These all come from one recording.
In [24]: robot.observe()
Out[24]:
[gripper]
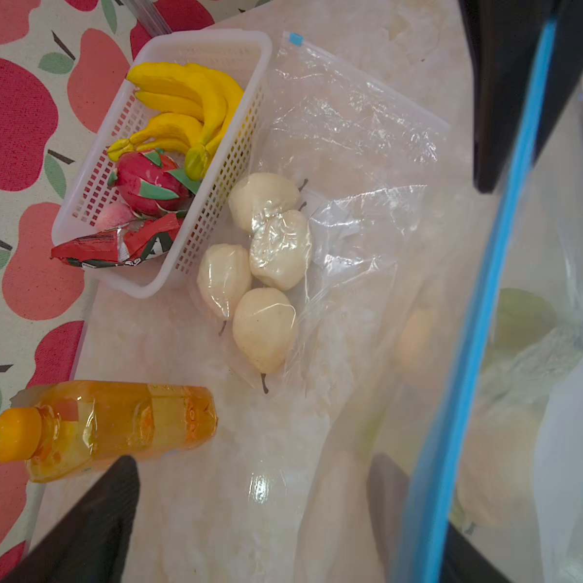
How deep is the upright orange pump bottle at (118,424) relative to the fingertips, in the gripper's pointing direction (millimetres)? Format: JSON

{"estimate_mm": 142}

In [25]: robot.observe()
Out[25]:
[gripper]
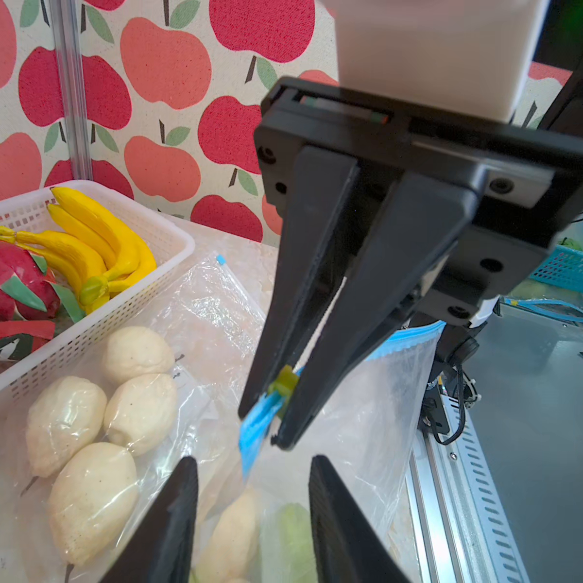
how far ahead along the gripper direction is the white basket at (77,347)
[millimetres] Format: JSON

{"estimate_mm": 240}

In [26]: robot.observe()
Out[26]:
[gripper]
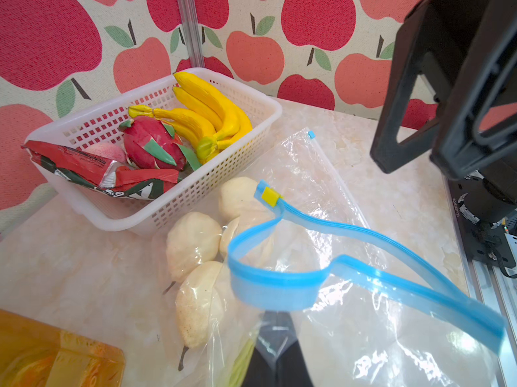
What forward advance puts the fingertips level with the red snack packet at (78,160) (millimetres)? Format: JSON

{"estimate_mm": 181}

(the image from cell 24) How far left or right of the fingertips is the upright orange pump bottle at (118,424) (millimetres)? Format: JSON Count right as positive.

{"right_mm": -121}

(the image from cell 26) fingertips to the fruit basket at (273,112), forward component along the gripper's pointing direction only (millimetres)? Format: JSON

{"estimate_mm": 394}

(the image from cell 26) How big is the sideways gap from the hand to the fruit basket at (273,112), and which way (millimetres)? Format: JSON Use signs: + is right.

{"right_mm": -8}

